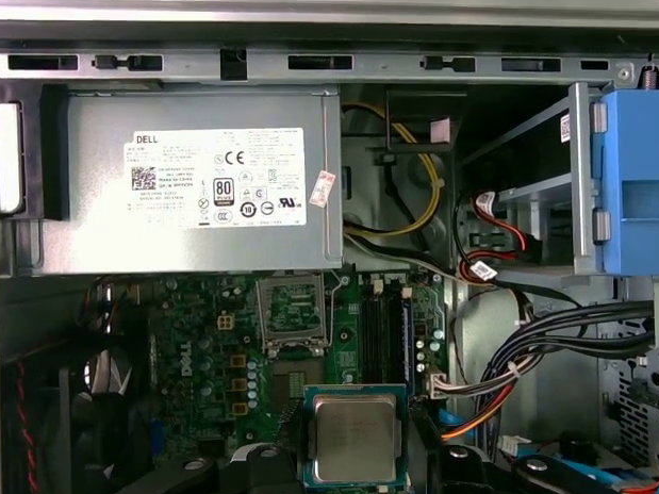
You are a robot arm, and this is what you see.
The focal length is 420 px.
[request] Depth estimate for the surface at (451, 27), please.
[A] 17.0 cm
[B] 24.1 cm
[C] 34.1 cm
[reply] [A] 17.0 cm
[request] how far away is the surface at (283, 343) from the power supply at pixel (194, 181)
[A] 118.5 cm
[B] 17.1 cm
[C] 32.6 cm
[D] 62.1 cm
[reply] [B] 17.1 cm
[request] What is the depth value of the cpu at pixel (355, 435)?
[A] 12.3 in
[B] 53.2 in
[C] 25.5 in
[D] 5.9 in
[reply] [D] 5.9 in
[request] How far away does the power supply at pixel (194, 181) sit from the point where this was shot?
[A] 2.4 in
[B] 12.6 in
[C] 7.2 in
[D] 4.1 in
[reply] [C] 7.2 in
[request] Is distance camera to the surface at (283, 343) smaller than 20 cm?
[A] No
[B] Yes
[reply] [A] No
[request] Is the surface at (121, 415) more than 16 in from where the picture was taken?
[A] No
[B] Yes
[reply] [A] No
